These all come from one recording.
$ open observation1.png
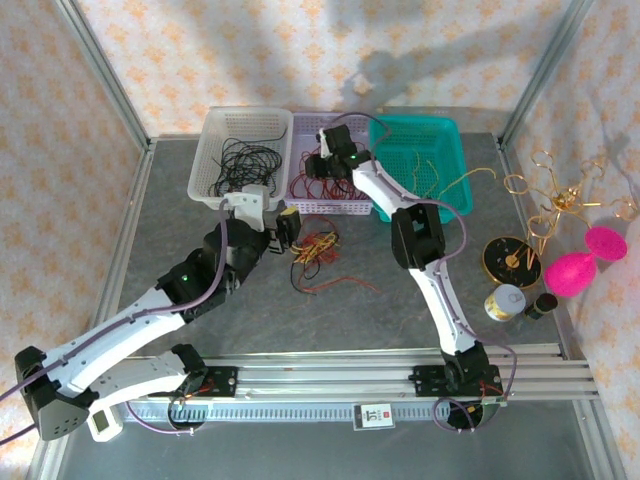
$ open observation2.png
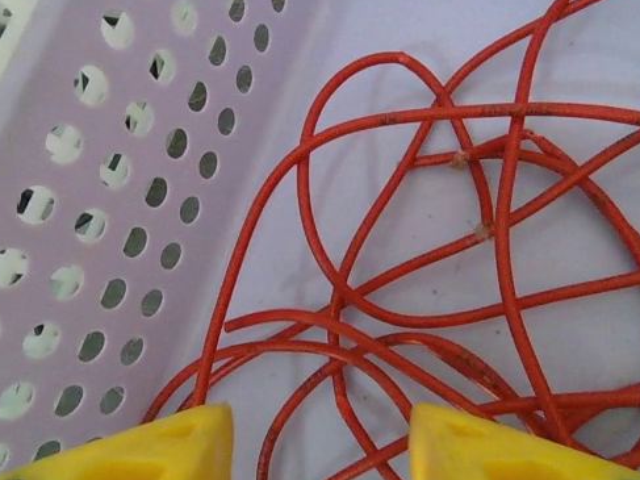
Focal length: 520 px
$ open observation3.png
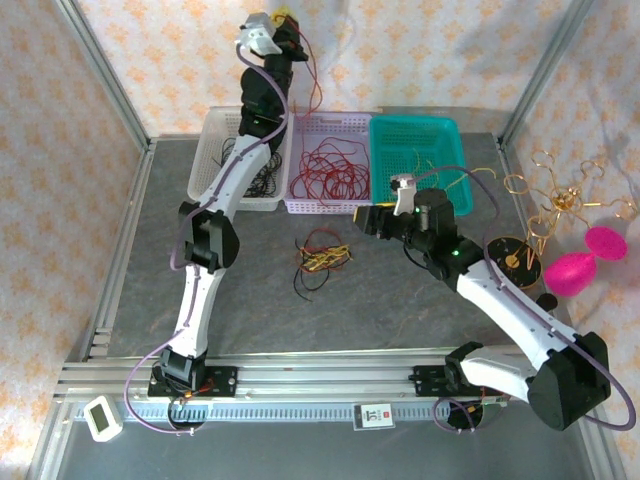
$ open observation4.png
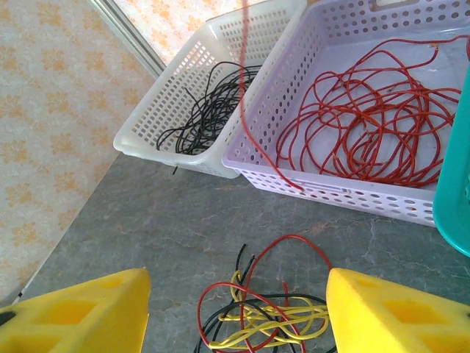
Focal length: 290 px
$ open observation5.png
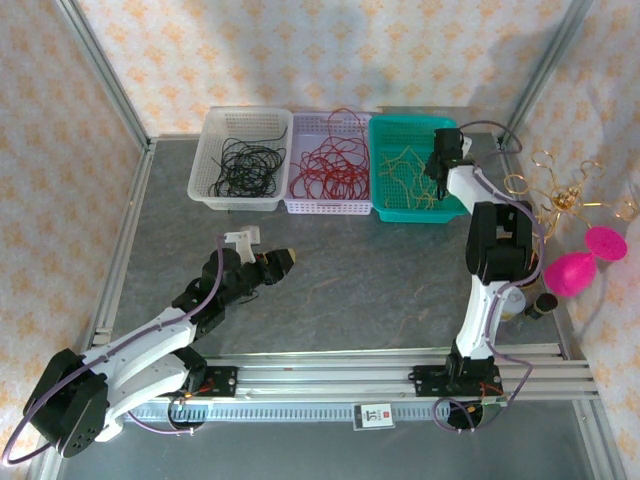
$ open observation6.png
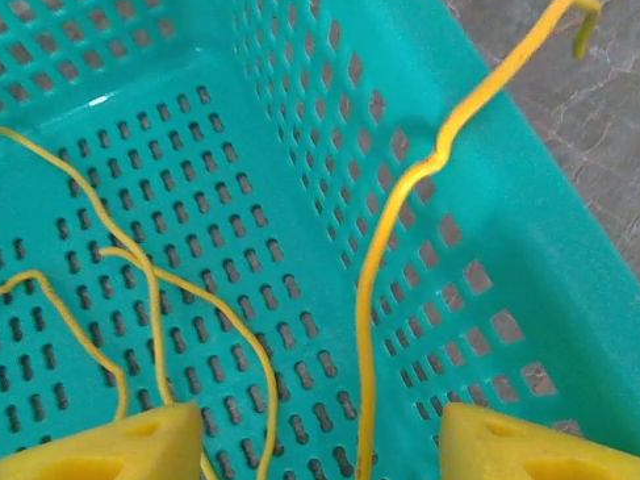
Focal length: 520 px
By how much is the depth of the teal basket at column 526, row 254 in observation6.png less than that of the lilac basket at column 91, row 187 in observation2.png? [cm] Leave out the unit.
3.6

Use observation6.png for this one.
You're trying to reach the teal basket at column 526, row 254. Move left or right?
right

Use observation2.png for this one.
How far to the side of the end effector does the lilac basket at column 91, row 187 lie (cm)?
left: 5.3

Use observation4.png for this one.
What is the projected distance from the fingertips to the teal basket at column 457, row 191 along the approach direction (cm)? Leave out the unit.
10.2

